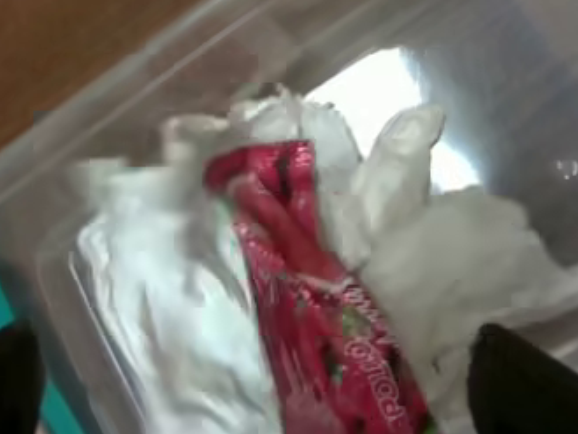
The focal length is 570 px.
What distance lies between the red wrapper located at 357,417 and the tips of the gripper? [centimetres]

That's about 11.1 centimetres.

